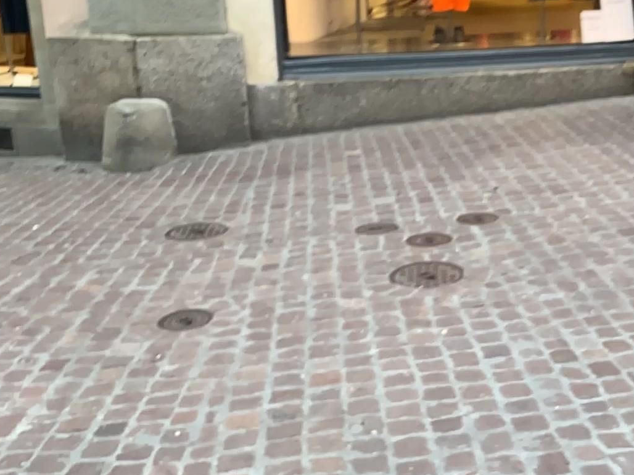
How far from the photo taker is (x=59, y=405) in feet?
10.0

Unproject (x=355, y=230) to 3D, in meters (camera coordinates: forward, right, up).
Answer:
(4.49, 0.17, 0.03)

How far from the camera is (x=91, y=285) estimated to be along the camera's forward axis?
4.17m

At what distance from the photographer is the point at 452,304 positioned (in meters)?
3.49

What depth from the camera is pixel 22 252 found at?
474 centimetres

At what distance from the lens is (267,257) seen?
426cm

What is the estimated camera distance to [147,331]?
11.8 feet

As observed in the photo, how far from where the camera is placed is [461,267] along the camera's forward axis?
12.7 ft

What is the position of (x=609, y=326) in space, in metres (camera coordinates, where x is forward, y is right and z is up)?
(3.14, 0.94, -0.29)

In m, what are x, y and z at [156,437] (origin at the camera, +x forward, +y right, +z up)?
(2.79, -0.44, -0.55)

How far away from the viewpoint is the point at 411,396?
2.84 meters

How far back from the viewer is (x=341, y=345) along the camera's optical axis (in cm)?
326
